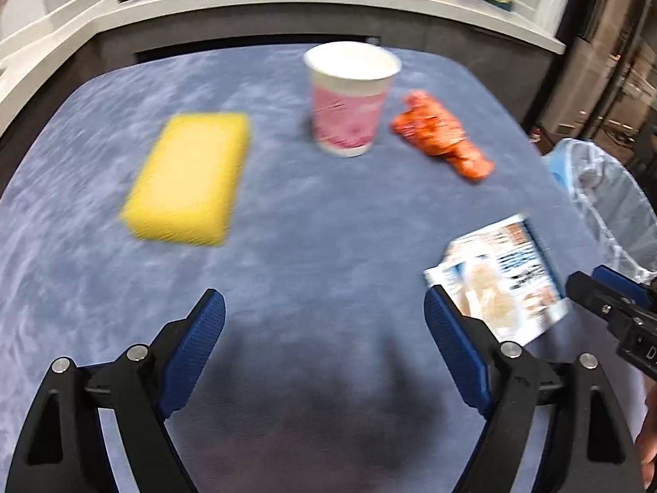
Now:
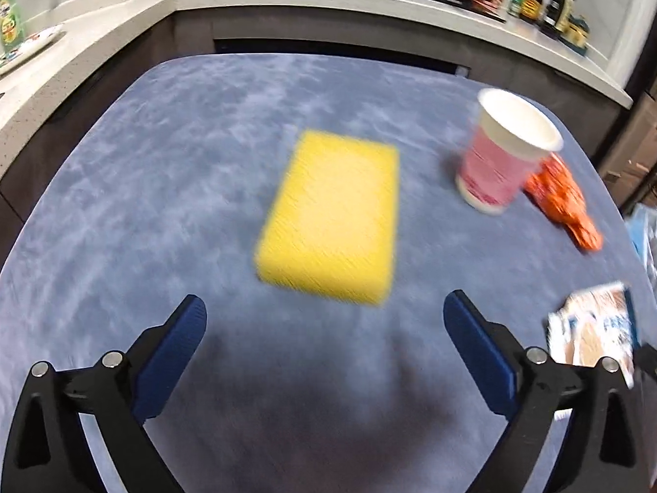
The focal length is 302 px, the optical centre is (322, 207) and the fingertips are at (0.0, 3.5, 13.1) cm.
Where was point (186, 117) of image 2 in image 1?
[97, 126]
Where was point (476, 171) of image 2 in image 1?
[324, 120]
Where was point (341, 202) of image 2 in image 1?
[186, 165]
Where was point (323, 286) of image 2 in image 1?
[172, 234]
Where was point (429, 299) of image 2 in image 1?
[272, 238]
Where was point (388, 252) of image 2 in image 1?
[218, 197]
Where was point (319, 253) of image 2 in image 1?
[165, 209]
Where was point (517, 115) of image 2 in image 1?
[347, 57]
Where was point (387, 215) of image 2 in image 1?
[222, 170]
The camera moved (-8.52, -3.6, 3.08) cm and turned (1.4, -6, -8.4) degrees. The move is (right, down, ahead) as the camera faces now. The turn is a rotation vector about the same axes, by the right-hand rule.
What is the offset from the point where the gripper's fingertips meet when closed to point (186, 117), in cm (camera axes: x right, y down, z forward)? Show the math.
Match in image 1: (97, 126)
Lens distortion: too large to triangulate
Depth ≈ 28.8 cm
Right of the camera ≈ -14.4 cm
Down from the camera ≈ -9.5 cm
Offset = (right, down, depth) - fingertips = (-14.4, -9.5, 28.8) - (0.0, 3.5, 13.1) = (-14.4, -13.0, 15.7) cm
Is that point where the fingertips would close? no
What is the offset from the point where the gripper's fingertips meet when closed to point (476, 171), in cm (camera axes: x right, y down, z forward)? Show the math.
Match in image 1: (324, 120)
Lens distortion: too large to triangulate
Depth ≈ 20.9 cm
Right of the camera ≈ 11.9 cm
Down from the camera ≈ -2.7 cm
Offset = (right, down, depth) - fingertips = (11.9, -2.7, 20.9) - (0.0, 3.5, 13.1) = (11.9, -6.2, 7.8) cm
Is that point where the fingertips would close? no
